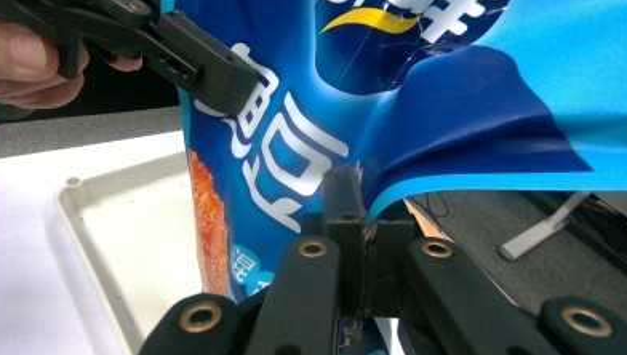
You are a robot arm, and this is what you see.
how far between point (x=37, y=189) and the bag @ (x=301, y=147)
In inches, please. Straight-line distance, point (x=37, y=189) to the bag @ (x=301, y=147): 17.2 in.
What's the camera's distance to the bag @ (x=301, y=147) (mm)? Seen from the camera, the bag @ (x=301, y=147) lies at a depth of 115 mm.
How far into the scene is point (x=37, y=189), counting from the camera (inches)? Point (x=37, y=189) has a depth from the camera of 16.2 in.
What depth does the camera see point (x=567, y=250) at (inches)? Point (x=567, y=250) appears at a camera distance of 58.3 in.
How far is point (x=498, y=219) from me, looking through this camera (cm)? Measured from the camera, point (x=498, y=219) is 154.5 cm away.
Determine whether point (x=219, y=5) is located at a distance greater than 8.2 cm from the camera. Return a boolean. true
